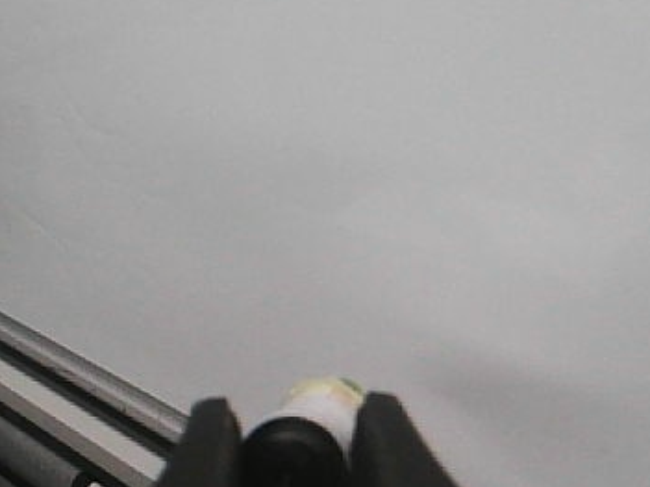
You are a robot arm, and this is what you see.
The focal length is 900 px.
Query: Determine whether the surface at x=319, y=300 is positioned farther from the camera than the surface at x=439, y=258. (yes/no)
Result: yes
Query: Does the surface at x=69, y=134 appear deeper in the image than the surface at x=495, y=58? (yes/no)
Result: yes
Query: Kindly provide the distance between the surface at x=495, y=58 and the surface at x=276, y=324. Report lengths in millimeters.
Result: about 153 mm
Query: Quick one: depth of the surface at x=276, y=324? Report lengths in millimeters.
Result: about 362 mm
Query: How far back from the lens is the surface at x=160, y=230? Report lengths in millimeters.
Result: about 386 mm
Query: What depth would a depth sensor at the camera report for the surface at x=195, y=4? Report lengths in millimeters.
Result: about 317 mm
